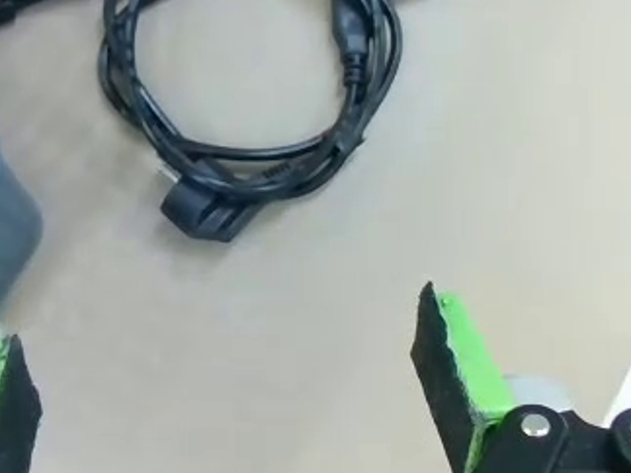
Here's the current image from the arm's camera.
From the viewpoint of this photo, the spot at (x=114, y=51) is 34.9cm away.
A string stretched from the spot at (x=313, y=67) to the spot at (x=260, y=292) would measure 12.4cm.
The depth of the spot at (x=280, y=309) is 35.6cm.
